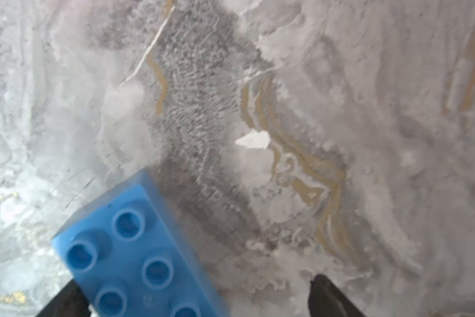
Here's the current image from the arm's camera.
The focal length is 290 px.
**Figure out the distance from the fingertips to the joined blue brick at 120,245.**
36mm

